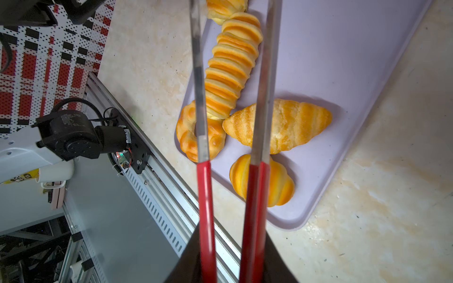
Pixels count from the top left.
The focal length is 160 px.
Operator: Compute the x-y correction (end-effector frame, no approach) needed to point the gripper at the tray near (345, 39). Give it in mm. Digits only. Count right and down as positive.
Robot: [+141, -101]
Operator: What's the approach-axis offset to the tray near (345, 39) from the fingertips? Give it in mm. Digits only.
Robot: 155
